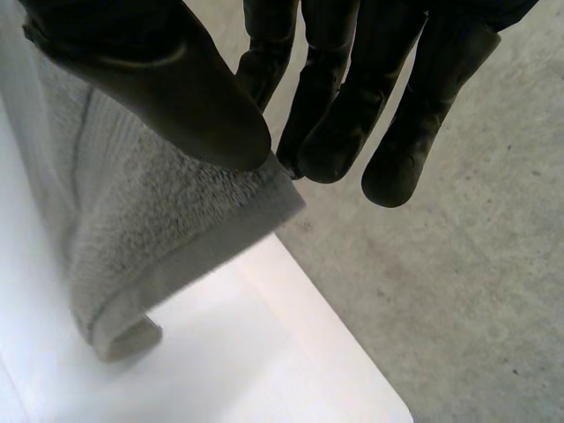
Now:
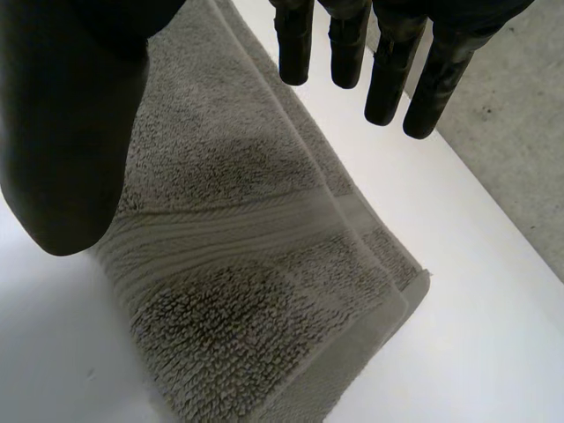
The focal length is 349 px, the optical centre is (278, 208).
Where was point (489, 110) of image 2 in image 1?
[309, 225]
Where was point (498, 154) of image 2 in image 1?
[317, 257]
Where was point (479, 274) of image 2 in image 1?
[274, 364]
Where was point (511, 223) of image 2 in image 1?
[330, 309]
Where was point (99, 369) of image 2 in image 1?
out of view
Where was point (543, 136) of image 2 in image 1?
[342, 245]
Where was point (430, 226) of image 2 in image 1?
[234, 333]
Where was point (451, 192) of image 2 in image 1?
[270, 296]
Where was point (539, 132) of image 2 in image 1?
[339, 243]
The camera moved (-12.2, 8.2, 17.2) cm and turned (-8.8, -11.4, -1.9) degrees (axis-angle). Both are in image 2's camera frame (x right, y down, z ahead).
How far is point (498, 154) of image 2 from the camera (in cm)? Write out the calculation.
Same point in image 1: (317, 257)
Lens distortion: small
Corrected for the turn = (317, 257) rotated by (8.8, 11.4, 1.9) degrees = (388, 206)
Shift in x = 388 - 498 = -110 px
Pixels from centre = 388 - 278 = 110 px
Depth = (focal length · move right - pixels from centre · move ahead) / shift = (349 · (-12.2) - 110 · 17.2) / (-110) = (-4257.8 - 1892) / (-110) = -6149.8 / (-110) = 55.9 cm
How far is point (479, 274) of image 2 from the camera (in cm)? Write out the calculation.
Same point in image 1: (274, 364)
Lens distortion: small
Corrected for the turn = (274, 364) rotated by (8.8, 11.4, 1.9) degrees = (338, 306)
Shift in x = 338 - 479 = -141 px
Pixels from centre = 338 - 278 = 60 px
Depth = (focal length · move right - pixels from centre · move ahead) / shift = (349 · (-12.2) - 60 · 17.2) / (-141) = (-4257.8 - 1032) / (-141) = -5289.8 / (-141) = 37.5 cm
